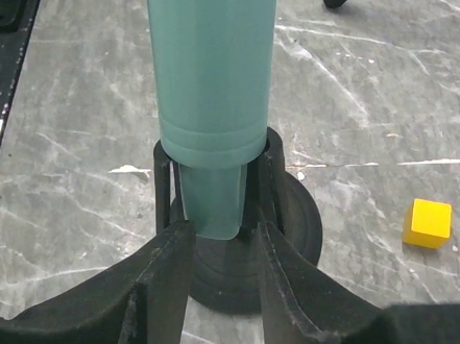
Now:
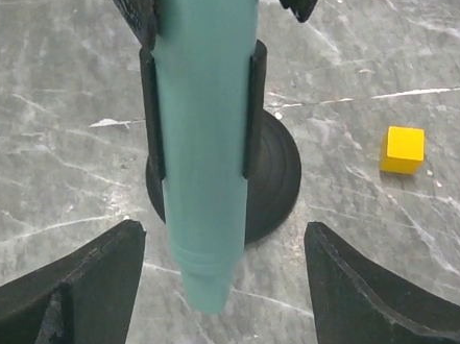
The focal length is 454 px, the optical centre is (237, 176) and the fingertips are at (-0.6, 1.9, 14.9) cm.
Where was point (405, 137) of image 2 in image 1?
[431, 211]
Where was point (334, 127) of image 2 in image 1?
[357, 192]
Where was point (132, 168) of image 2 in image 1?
[149, 218]
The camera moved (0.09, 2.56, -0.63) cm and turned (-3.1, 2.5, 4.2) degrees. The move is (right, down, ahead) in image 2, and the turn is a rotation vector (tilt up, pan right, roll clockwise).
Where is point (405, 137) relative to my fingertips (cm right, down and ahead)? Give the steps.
In image 1: (431, 211)
Lens distortion: small
With the camera's turn undone = (431, 211) rotated by (3.1, -2.5, -4.2) degrees = (409, 173)
Shift in y = 173 - 137 = 36 px
Pixels from centre = 173 - 176 = -3 px
Depth = (focal length × move down - pixels from centre × move ahead) / shift = (454 × 2.56 - (-3) × (-0.63)) / 36 = (1162.24 - 1.89) / 36 = 1160.35 / 36 = 32.2 cm
Right of the camera = (x - centre x) × depth / focal length = (405 - 237) × 32.2 / 454 = 11.9 cm
Down from the camera = (y - centre y) × depth / focal length = (137 - 176) × 32.2 / 454 = -2.8 cm
Offset = (right, down, depth) - fingertips = (11.9, -2.8, 32.2) - (-0.6, 1.9, 14.9) = (12.5, -4.7, 17.3) cm
Would closing now pinch that exact spot? no
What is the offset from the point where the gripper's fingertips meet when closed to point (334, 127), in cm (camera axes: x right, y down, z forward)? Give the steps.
In image 1: (357, 192)
Lens distortion: small
With the camera's turn undone = (357, 192) rotated by (3.1, -2.5, -4.2) degrees = (336, 159)
Shift in y = 159 - 127 = 32 px
Pixels from centre = 159 - 176 = -17 px
Depth = (focal length × move down - pixels from centre × move ahead) / shift = (454 × 2.56 - (-17) × (-0.63)) / 32 = (1162.24 - 10.71) / 32 = 1151.53 / 32 = 36.0 cm
Right of the camera = (x - centre x) × depth / focal length = (334 - 237) × 36.0 / 454 = 7.7 cm
Down from the camera = (y - centre y) × depth / focal length = (127 - 176) × 36.0 / 454 = -3.9 cm
Offset = (right, down, depth) - fingertips = (7.7, -3.9, 36.0) - (-0.6, 1.9, 14.9) = (8.3, -5.8, 21.1) cm
Would closing now pinch that exact spot? no
